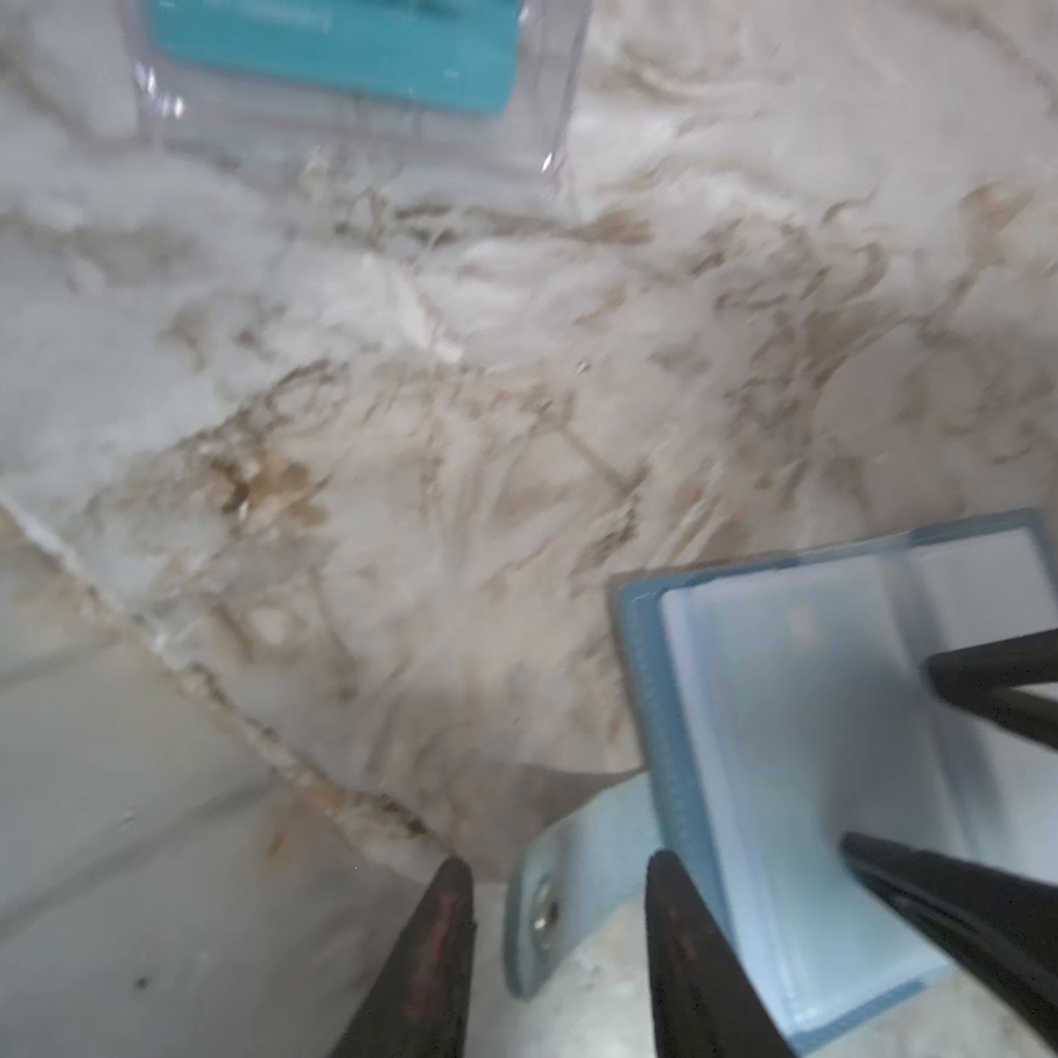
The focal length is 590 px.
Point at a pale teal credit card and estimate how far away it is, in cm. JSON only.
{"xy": [431, 53], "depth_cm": 15.5}
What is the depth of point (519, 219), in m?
0.171
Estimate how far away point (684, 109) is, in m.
0.207
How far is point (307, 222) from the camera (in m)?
0.149
